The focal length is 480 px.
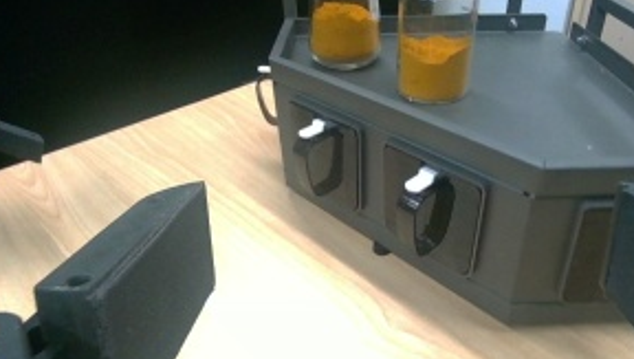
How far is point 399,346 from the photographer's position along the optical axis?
0.907ft

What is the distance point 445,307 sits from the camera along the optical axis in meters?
0.297

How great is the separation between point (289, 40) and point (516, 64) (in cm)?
20.3

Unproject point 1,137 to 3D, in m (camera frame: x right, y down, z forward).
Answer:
(-0.228, -0.030, 0.372)

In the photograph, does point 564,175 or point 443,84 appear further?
point 443,84

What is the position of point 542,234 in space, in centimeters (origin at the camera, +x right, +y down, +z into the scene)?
(11.4, 2.8, 23.2)

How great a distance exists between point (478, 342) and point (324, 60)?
260mm

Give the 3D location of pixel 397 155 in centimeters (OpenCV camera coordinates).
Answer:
(4.9, -1.5, 28.5)

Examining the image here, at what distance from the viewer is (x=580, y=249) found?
0.763 ft

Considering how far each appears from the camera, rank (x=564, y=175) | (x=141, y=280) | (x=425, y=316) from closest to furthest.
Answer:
(x=141, y=280) → (x=564, y=175) → (x=425, y=316)

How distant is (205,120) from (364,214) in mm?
292

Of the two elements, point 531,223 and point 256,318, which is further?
point 256,318

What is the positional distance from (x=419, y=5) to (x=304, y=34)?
15.8 centimetres

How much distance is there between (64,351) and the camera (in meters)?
0.066

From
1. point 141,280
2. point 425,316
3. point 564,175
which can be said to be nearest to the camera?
point 141,280

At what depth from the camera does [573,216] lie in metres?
0.225

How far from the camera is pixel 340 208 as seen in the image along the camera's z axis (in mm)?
368

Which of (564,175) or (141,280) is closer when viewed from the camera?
(141,280)

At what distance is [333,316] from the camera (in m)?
0.301

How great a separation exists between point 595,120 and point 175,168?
14.40 inches

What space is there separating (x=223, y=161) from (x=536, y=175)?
1.072 ft

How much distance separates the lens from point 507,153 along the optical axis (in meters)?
0.224

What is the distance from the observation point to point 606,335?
0.876 ft
